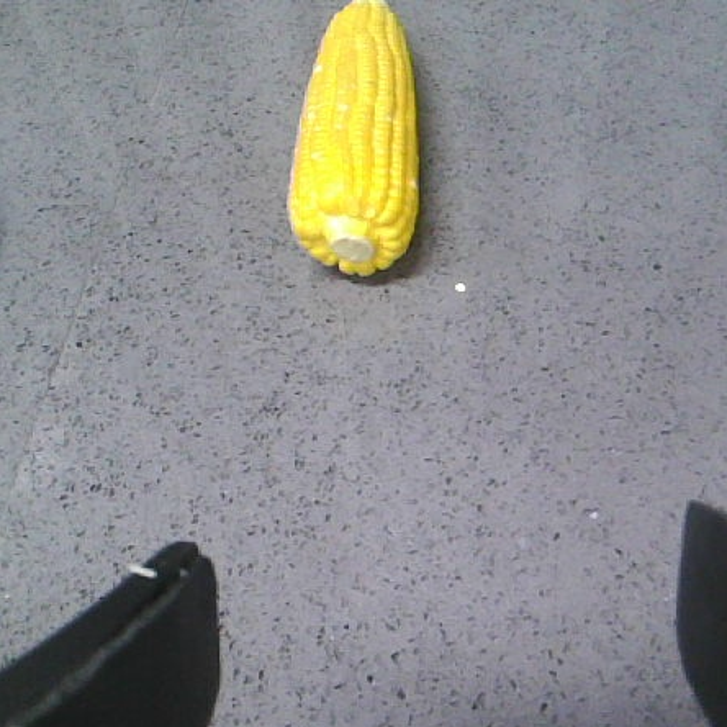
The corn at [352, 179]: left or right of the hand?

left

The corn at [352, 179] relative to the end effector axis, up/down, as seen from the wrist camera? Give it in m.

up: 0.033

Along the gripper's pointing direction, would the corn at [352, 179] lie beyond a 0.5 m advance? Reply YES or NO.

NO

